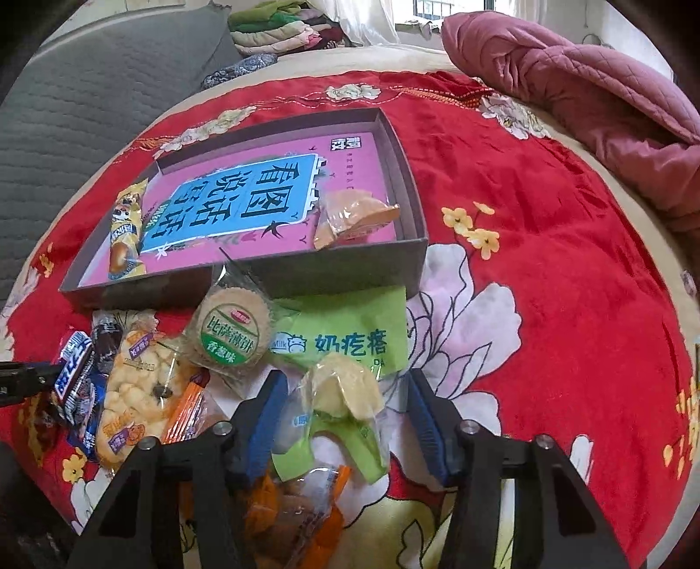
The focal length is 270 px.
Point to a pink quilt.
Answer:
(591, 88)

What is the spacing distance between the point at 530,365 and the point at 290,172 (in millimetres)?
228

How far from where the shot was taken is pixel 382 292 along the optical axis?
0.428 feet

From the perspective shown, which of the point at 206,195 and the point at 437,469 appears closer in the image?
the point at 437,469

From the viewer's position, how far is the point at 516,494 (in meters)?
0.058

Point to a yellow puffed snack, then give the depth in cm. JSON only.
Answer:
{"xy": [131, 385], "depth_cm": 9.4}

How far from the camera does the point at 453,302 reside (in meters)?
0.127

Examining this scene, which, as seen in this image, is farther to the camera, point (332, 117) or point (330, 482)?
point (332, 117)

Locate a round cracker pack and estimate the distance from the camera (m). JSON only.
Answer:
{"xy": [232, 333], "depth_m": 0.102}

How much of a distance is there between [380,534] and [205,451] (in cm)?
6.7

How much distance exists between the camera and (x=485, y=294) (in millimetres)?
127

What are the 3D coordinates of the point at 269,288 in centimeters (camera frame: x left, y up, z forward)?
(3.8, 0.9, 12.9)

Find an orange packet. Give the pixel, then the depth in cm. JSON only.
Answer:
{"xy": [298, 504], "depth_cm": 7.8}

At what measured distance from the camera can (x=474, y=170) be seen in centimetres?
18.5

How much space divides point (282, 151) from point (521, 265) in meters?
0.249

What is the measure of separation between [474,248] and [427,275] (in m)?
0.039

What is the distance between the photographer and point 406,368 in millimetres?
112

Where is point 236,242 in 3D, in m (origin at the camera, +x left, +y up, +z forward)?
(0.075, 0.043, 0.168)

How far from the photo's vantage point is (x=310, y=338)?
0.127 meters

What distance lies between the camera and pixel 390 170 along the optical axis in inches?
7.15

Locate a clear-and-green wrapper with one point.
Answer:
[346,390]

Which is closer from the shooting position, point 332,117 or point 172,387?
point 172,387

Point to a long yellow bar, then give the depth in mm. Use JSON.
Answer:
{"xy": [127, 232], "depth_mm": 163}
